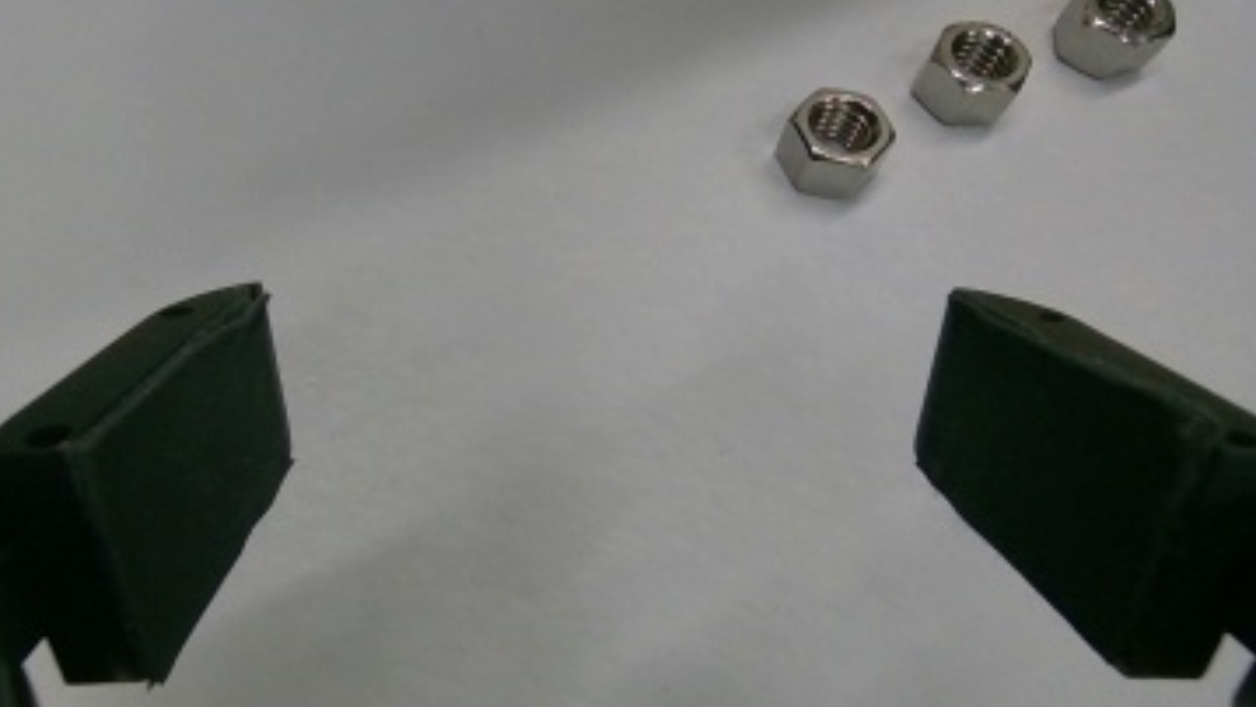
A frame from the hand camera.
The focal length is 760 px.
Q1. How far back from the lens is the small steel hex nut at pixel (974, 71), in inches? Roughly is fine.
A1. 7 inches

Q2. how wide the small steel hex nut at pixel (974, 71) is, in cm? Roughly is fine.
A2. 2 centimeters

